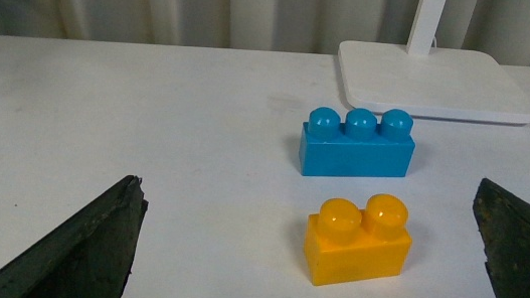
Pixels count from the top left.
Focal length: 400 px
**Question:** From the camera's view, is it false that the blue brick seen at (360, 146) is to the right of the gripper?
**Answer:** no

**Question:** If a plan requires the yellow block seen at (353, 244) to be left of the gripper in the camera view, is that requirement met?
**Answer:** no

